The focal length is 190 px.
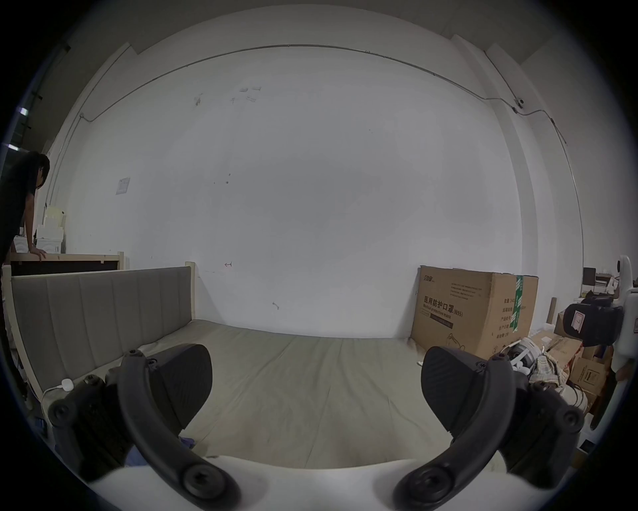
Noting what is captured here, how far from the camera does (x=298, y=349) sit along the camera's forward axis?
2.962 feet

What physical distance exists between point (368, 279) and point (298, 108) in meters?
1.351

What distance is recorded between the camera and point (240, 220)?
1.131 metres

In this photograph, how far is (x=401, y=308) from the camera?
3.813 ft

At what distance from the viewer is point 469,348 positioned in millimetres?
597

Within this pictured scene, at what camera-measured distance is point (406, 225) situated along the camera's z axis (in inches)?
45.88

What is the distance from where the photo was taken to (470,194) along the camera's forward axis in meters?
1.188

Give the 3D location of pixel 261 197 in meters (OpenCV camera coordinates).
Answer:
(-0.369, -0.374, 1.136)

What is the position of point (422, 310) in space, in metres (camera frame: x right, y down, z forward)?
(0.660, 0.344, 1.062)

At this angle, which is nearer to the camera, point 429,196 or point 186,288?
point 186,288

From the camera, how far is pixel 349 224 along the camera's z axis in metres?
1.153

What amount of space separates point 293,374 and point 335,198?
995 mm

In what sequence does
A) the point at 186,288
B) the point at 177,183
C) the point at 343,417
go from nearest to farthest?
1. the point at 343,417
2. the point at 186,288
3. the point at 177,183

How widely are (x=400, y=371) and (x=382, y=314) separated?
1.536 ft

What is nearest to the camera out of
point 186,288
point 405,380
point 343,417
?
point 343,417

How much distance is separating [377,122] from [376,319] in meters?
1.434

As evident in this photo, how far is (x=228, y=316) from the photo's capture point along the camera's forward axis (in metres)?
1.119

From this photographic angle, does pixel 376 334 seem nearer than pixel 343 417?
No

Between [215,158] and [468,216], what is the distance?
1.999 meters

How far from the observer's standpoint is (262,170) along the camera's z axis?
1137mm

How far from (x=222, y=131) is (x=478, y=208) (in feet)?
7.100

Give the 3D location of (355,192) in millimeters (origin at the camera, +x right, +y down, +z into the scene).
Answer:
(231, -407, 1154)

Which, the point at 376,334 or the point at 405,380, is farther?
the point at 376,334
